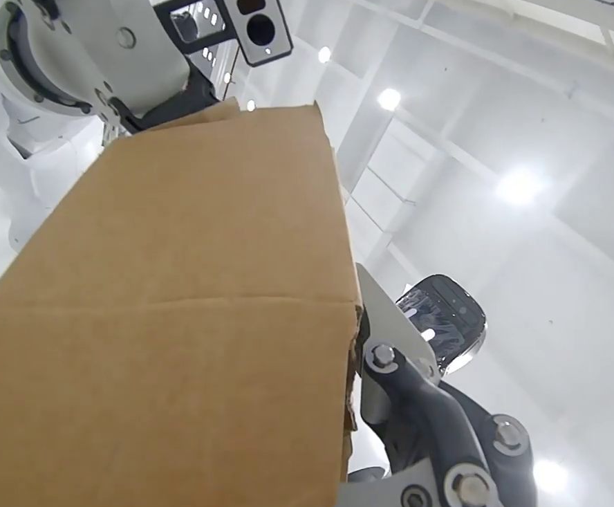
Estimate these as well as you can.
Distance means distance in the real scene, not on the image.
The spot at column 444, row 39 from the spot at column 543, row 131, distance?
about 3.15 m
Estimate the true distance between the spot at column 124, row 77 and the spot at column 579, row 4.
about 6.33 m
The spot at column 444, row 39 closer than the spot at column 579, row 4? Yes or no?
no
